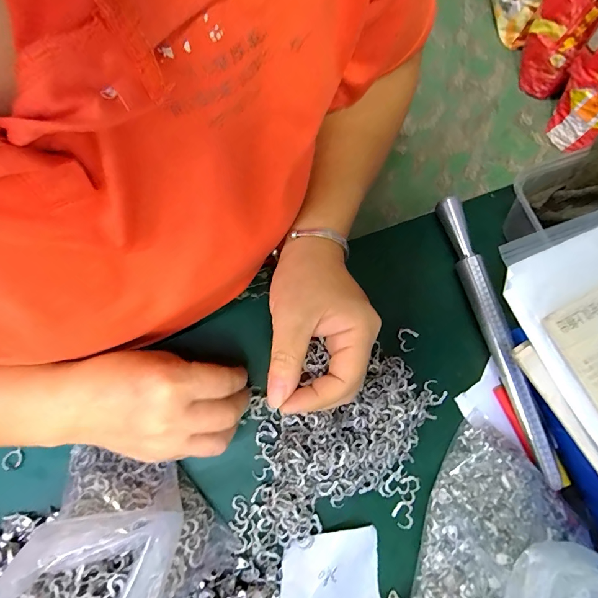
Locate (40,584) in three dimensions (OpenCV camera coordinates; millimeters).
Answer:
(-171, 188, 229)

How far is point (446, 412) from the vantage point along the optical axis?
0.284 metres

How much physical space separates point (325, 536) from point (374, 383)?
0.115m

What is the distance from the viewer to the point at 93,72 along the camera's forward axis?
0.113 meters

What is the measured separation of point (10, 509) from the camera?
10.31 inches

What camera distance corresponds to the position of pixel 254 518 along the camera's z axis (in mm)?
263

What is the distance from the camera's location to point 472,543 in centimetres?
23.9

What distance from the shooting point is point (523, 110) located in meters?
1.264

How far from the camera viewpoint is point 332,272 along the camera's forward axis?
22.0 cm

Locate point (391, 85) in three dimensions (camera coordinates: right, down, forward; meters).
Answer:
(0.069, -0.160, 0.260)

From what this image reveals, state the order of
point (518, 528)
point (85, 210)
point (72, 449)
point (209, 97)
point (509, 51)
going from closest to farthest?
1. point (209, 97)
2. point (85, 210)
3. point (518, 528)
4. point (72, 449)
5. point (509, 51)

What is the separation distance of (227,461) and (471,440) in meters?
0.189

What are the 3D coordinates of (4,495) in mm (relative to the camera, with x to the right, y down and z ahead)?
(-225, 150, 265)

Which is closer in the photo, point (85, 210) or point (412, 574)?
point (85, 210)

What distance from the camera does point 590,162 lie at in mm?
273

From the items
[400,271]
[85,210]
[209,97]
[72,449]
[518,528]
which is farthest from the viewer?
[400,271]

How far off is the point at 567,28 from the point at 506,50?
238mm

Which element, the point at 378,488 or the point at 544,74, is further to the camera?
the point at 544,74

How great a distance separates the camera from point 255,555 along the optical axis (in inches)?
10.01

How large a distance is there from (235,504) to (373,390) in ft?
0.448

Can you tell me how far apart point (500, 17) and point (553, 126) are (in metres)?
0.543

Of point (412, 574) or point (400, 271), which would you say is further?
point (400, 271)

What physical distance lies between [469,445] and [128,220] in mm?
277
